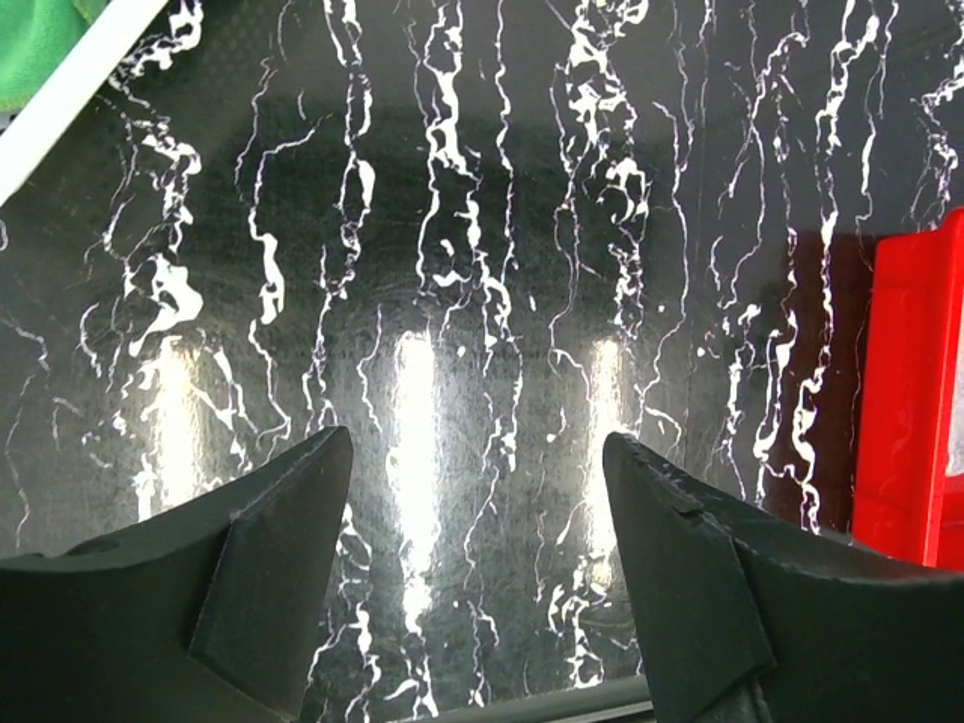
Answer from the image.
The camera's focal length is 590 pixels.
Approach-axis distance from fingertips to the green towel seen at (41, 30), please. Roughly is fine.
207mm.
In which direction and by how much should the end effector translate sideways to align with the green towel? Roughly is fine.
202mm left.
